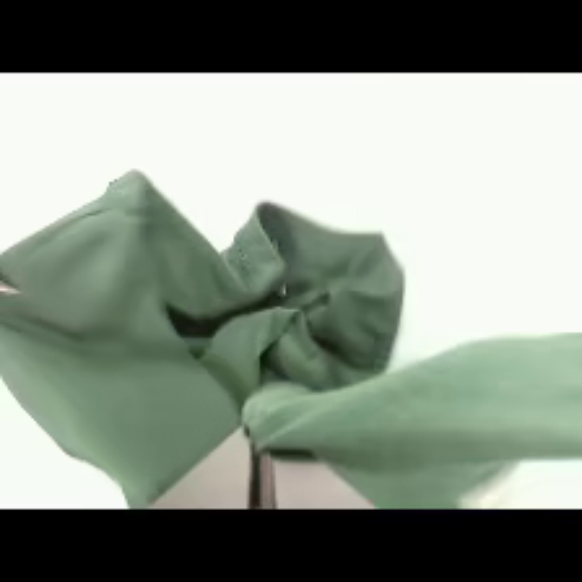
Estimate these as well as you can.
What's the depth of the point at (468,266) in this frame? 33.9 cm.
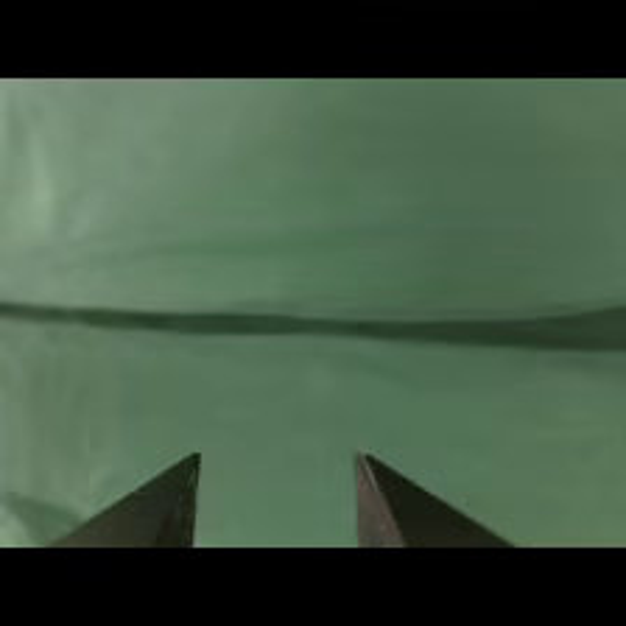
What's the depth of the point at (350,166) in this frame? 26.0 cm.
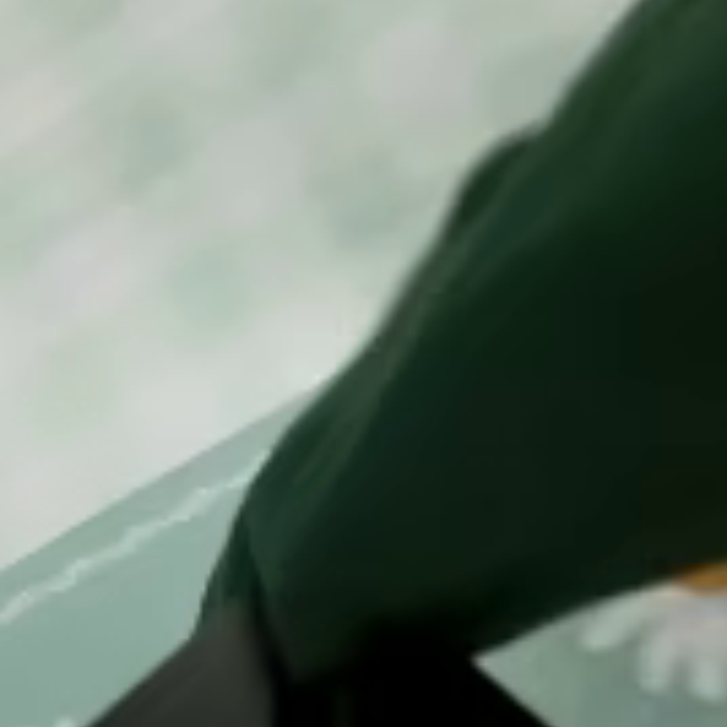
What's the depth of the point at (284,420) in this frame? 56.3 cm.
